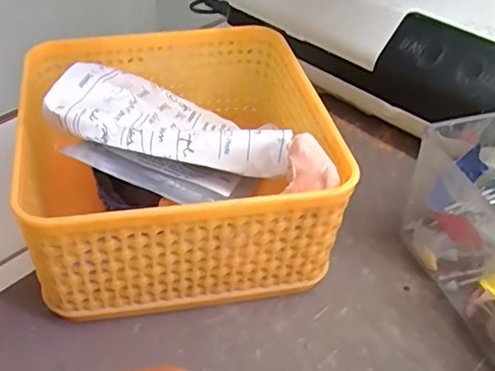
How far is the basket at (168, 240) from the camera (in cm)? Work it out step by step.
Endpoints: (11, 173), (360, 173)
Real span ≈ 16.6 cm
Apparent span = 360 − 11 = 349 px
Focal length ≈ 520 px
Depth = focal length × real span ÷ apparent span = 520 × 16.6 ÷ 349 = 24.7 cm
